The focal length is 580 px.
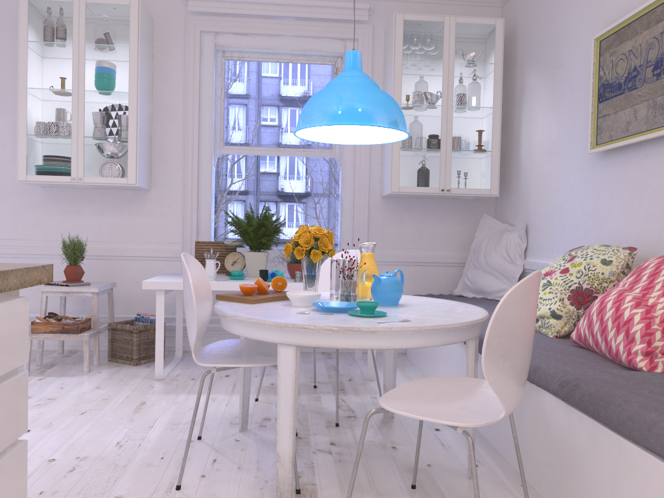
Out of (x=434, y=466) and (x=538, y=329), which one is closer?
(x=434, y=466)

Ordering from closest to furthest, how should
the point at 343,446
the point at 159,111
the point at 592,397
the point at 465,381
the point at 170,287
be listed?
1. the point at 592,397
2. the point at 465,381
3. the point at 343,446
4. the point at 170,287
5. the point at 159,111

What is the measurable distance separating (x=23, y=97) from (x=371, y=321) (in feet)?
10.8

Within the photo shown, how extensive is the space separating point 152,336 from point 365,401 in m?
1.69

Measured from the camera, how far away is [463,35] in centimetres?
420

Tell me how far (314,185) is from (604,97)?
17.0 ft

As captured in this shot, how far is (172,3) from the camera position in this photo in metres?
4.42

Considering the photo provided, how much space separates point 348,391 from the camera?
11.2ft

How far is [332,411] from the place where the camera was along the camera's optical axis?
9.90 ft

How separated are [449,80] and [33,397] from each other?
3393 millimetres

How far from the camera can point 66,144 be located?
401cm

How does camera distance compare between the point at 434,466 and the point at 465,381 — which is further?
the point at 434,466

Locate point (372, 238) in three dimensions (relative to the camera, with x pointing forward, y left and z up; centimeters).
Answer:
(459, -32, 8)

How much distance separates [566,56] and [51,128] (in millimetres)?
3435

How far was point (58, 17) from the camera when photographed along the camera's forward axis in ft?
13.0

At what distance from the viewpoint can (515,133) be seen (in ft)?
14.1

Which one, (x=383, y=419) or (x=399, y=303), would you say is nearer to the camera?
(x=399, y=303)

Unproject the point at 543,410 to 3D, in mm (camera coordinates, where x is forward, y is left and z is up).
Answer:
(2079, -765, -585)

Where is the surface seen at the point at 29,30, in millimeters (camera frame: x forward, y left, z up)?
(3966, 2086, 1505)

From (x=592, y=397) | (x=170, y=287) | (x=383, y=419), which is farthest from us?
(x=170, y=287)

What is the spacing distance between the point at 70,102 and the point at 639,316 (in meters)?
3.73

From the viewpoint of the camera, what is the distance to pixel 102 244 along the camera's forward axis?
14.5ft

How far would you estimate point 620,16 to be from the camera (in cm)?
296
